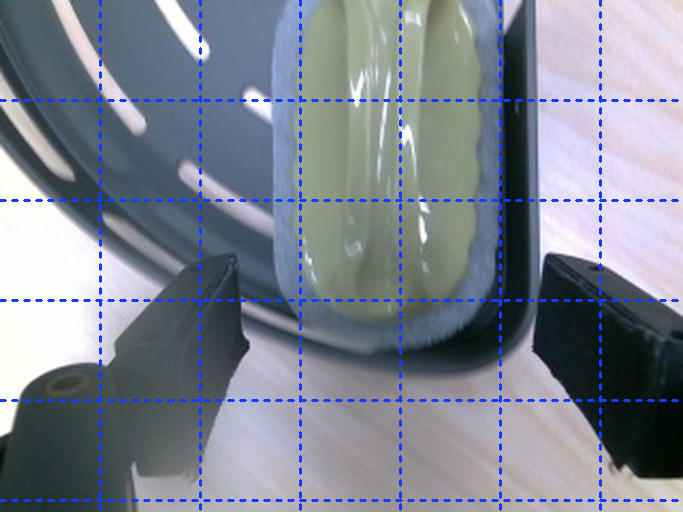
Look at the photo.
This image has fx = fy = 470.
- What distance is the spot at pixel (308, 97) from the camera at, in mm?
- 150 mm
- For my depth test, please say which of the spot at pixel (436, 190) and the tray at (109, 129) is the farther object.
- the tray at (109, 129)
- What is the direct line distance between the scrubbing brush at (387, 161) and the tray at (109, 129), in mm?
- 126 mm
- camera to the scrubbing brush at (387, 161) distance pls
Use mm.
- 142 mm
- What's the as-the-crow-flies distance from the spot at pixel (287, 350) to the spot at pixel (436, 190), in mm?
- 95 mm
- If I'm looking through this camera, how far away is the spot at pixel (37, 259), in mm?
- 205 mm
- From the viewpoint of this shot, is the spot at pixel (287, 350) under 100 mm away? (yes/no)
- no
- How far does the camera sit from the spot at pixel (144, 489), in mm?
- 206 mm
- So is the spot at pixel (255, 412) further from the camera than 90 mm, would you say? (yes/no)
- yes
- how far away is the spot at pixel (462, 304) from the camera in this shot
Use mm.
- 159 mm
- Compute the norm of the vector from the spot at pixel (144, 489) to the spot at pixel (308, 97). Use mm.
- 182 mm
